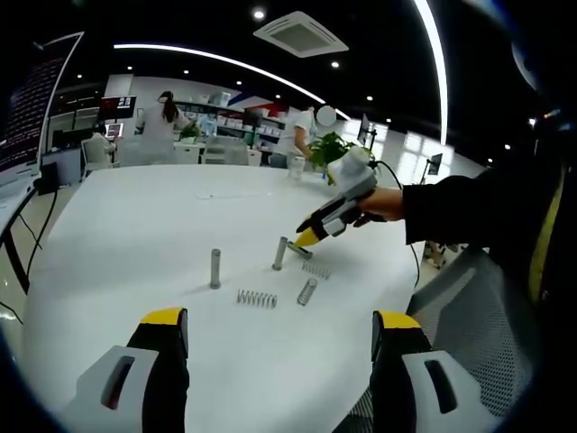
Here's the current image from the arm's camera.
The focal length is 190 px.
how much farther the spot at pixel x=345, y=184 is than the spot at pixel x=145, y=269 = 0.068 m
deeper of the spot at pixel x=260, y=312 and the spot at pixel x=242, y=85 = the spot at pixel x=242, y=85
the spot at pixel x=345, y=184 / the spot at pixel x=242, y=85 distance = 6.349 m
the spot at pixel x=379, y=335 or the spot at pixel x=344, y=125 farther away = the spot at pixel x=344, y=125
